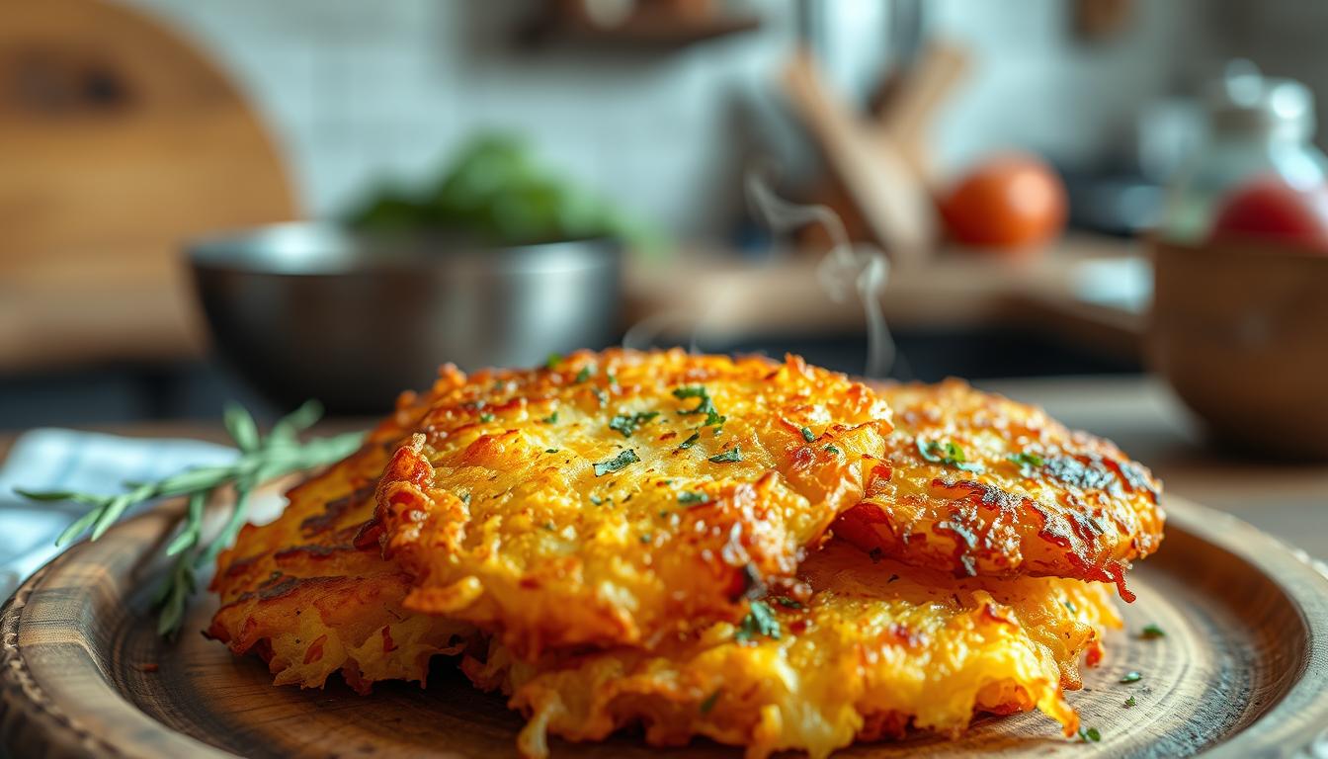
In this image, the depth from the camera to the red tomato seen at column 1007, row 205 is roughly 116 cm.
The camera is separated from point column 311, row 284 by 65 cm.
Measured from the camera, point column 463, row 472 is 43 cm away.
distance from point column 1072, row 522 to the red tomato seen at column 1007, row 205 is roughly 76 cm
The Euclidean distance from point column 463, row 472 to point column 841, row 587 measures 9 cm.
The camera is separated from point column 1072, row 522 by 42 cm.
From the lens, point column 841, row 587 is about 42 cm away.
